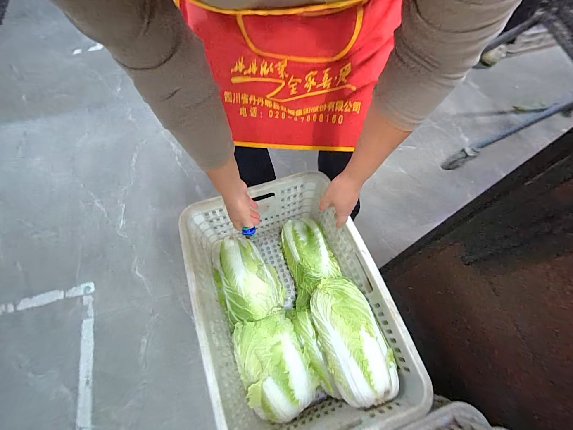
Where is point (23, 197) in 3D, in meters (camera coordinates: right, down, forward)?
(-1.148, -0.079, 1.141)

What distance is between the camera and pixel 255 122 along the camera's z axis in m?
0.585

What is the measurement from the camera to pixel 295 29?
1.498 feet

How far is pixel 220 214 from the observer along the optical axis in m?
0.764

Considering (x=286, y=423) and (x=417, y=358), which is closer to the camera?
(x=417, y=358)

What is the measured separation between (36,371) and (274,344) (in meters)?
0.767

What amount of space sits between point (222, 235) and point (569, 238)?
2.670 feet

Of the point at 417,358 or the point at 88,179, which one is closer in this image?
the point at 417,358

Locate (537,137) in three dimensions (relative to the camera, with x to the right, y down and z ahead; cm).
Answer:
(124.1, -38.2, 127.5)

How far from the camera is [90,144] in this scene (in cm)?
124.7

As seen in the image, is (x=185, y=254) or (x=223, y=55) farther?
(x=185, y=254)

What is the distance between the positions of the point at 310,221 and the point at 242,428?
1.919 feet

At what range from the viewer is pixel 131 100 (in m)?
1.349

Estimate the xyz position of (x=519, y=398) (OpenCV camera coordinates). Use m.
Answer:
(0.408, 0.320, 0.452)

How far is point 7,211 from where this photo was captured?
1104 mm

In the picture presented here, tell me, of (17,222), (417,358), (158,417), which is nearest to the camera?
(417,358)

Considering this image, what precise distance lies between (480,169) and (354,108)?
3.149ft

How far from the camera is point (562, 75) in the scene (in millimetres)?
1170

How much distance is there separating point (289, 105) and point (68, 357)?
1048 mm

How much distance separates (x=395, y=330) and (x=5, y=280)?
138.0cm

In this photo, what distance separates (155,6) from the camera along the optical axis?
24.2cm

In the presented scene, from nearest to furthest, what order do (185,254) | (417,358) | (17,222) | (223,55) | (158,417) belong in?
(223,55) → (417,358) → (185,254) → (158,417) → (17,222)

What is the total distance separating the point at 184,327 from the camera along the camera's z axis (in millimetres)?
894
